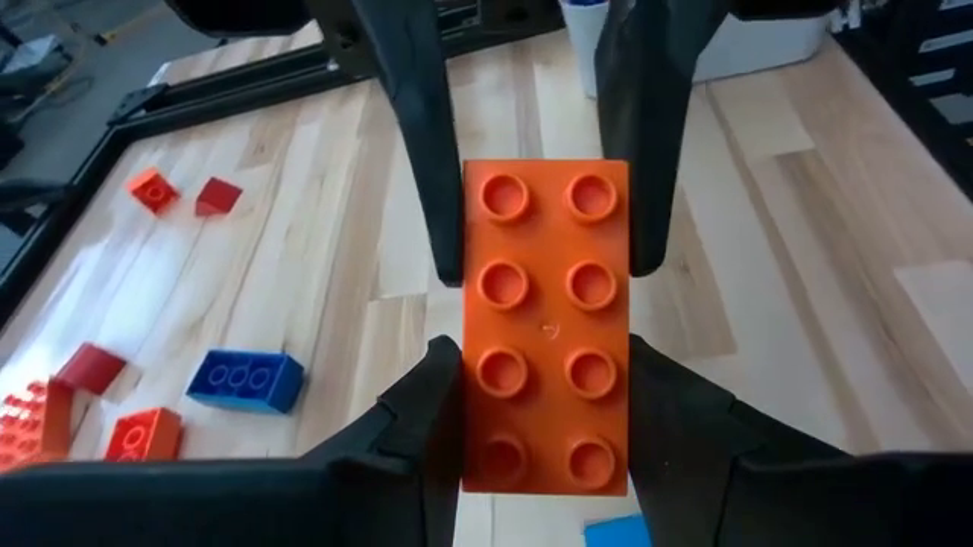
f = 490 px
With the gripper camera view in mind, would the studded blue brick seen at (245, 380) be narrower than 8 centimetres?
a: No
b: Yes
Answer: b
In this gripper camera view, is the long orange block seen at (545, 268) too wide to fit between fingers that open to 6 centimetres?
a: No
b: Yes
Answer: a
Horizontal direction for moving the long orange block seen at (545, 268) to the studded blue brick seen at (245, 380)? (left/right)
a: right
b: left
Answer: b
Give the horizontal direction the short orange block seen at (146, 435) has to move in to be centred in the image.
a: right
b: left
Answer: a
